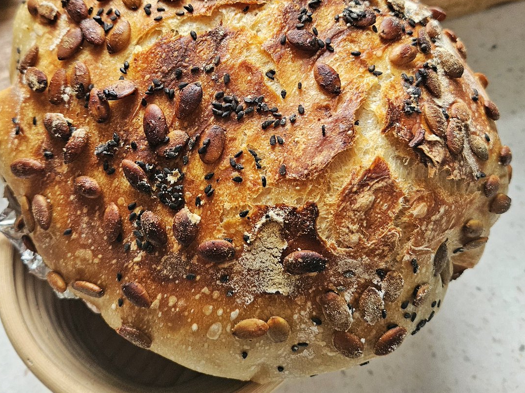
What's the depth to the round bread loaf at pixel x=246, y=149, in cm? 40.7 cm
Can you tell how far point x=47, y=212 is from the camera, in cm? 42.2 cm
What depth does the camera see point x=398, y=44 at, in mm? 428 mm
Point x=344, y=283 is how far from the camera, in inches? 15.9 in
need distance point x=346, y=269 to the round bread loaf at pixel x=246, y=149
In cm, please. 6.6 cm
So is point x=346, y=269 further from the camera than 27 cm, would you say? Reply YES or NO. YES
